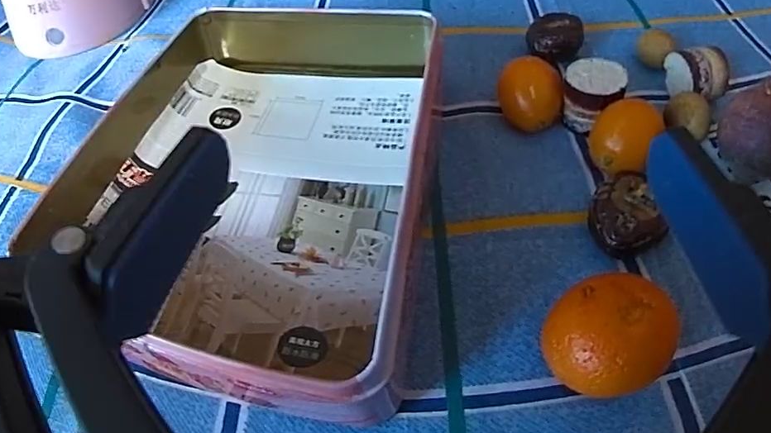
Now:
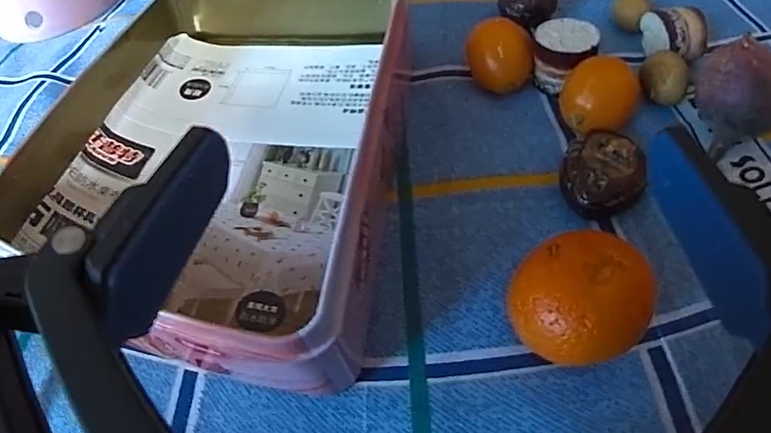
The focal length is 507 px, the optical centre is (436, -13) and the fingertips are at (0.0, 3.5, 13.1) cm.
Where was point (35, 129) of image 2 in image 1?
[70, 158]
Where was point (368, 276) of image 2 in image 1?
[409, 314]
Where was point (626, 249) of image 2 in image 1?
[653, 289]
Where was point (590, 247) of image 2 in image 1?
[622, 289]
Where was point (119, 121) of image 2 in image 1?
[150, 149]
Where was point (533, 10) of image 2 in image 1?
[561, 46]
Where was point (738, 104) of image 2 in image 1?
[758, 149]
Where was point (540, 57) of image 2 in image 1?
[570, 97]
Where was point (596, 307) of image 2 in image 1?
[627, 346]
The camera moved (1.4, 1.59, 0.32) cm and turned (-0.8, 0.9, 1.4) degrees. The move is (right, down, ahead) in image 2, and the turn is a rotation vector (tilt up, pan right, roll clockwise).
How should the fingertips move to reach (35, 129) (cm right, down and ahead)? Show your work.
Match in image 1: (70, 158)
Lens distortion: too large to triangulate
Estimated depth ≈ 16.0 cm
Right of the camera ≈ -17.1 cm
Down from the camera ≈ 6.1 cm
From the fingertips = (right, down, depth) - fingertips = (-17.1, 6.1, 16.0) - (0.0, 3.5, 13.1) = (-17.1, 2.6, 2.9) cm
Between the fingers? no
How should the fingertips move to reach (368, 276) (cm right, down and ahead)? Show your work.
Match in image 1: (409, 314)
Lens distortion: too large to triangulate
Estimated depth ≈ 14.9 cm
Right of the camera ≈ -2.3 cm
Down from the camera ≈ 9.7 cm
From the fingertips = (right, down, depth) - fingertips = (-2.3, 9.7, 14.9) - (0.0, 3.5, 13.1) = (-2.3, 6.2, 1.8) cm
Between the fingers? no
